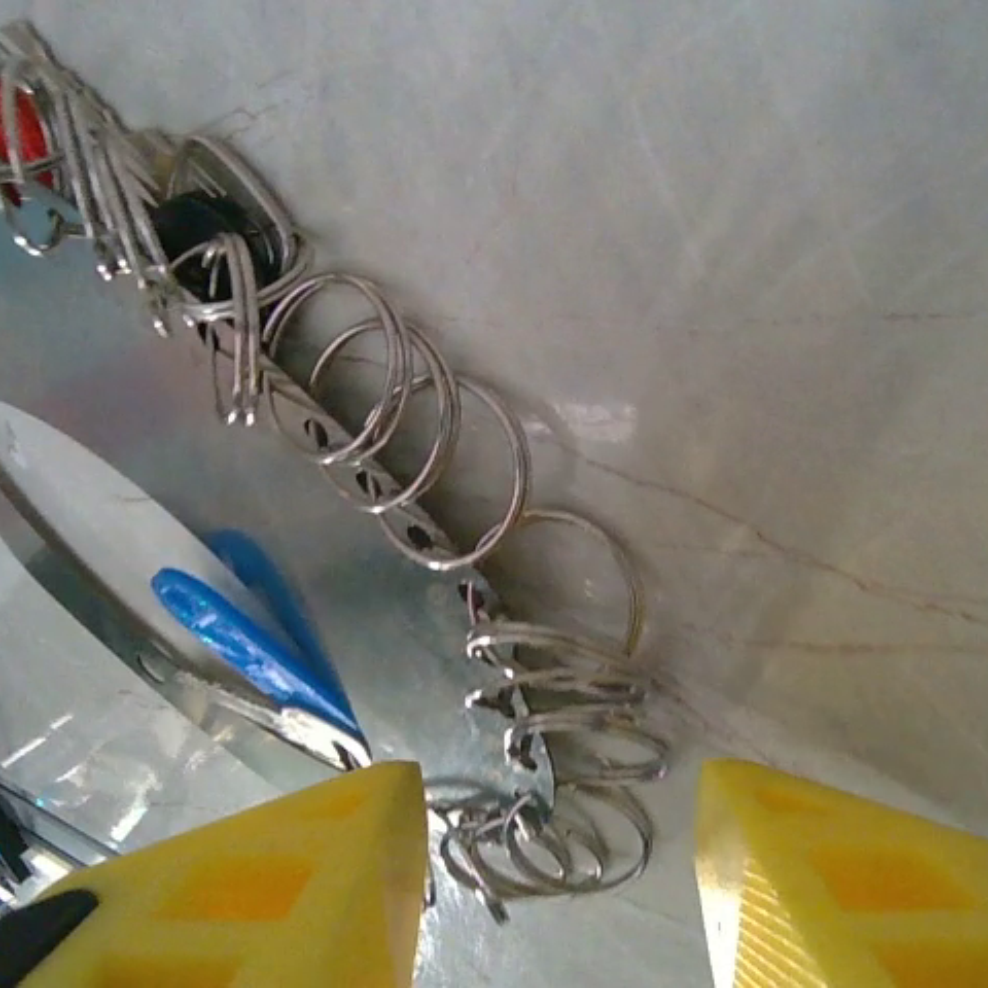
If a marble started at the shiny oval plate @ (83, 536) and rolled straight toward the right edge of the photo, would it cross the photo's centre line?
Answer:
Yes
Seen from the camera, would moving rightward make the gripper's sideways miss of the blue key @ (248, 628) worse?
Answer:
Yes
